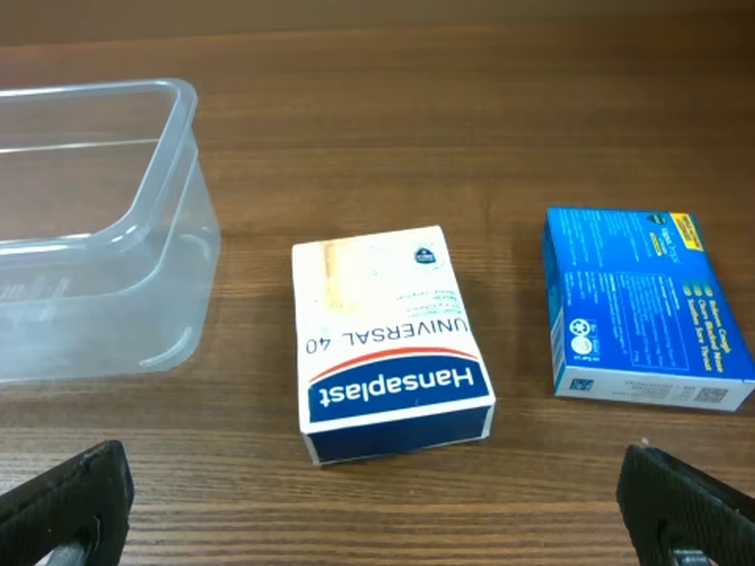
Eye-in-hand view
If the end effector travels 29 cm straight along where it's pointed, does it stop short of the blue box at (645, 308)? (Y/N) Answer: N
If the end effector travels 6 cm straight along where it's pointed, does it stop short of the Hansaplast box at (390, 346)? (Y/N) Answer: Y
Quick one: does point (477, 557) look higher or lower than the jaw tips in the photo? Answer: lower
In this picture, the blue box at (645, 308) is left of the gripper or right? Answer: right
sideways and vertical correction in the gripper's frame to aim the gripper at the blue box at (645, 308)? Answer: right 12.0 cm, down 4.0 cm
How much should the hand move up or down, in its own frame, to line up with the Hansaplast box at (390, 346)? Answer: down 4.6 cm
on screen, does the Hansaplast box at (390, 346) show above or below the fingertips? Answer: above
